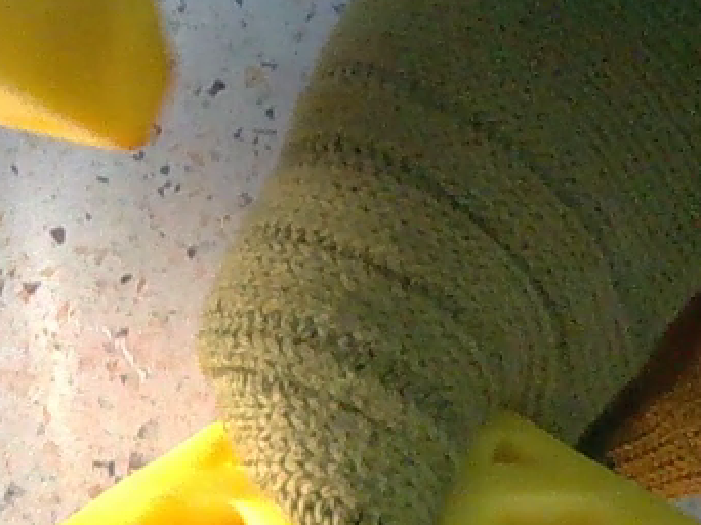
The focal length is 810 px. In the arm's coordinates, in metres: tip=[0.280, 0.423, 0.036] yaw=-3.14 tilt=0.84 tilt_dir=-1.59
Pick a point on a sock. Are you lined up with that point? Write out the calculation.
Sock: pixel (527, 204)
Where the gripper would land, going straight down: (377, 468)
Error right in the picture: about 0.014 m
Error up in the picture: about 0.024 m
Picture right, in the arm's axes = (cos(yaw), sin(yaw)) = (cos(-3.14), sin(-3.14)) = (-1.000, -0.002)
Picture up, in the arm's axes = (-sin(yaw), cos(yaw)) = (0.002, -1.000)
Move = error right * picture right + error up * picture up = 0.014 * (-1.000, -0.002) + 0.024 * (0.002, -1.000) = (-0.014, -0.024) m
New position = tip + move = (0.280, 0.423) + (-0.014, -0.024) = (0.266, 0.399) m
Distance to move = sqrt((-0.014)^2 + (-0.024)^2) = 0.028 m
Lined up (within 0.02 m)? 0.028 >= 0.02, so no
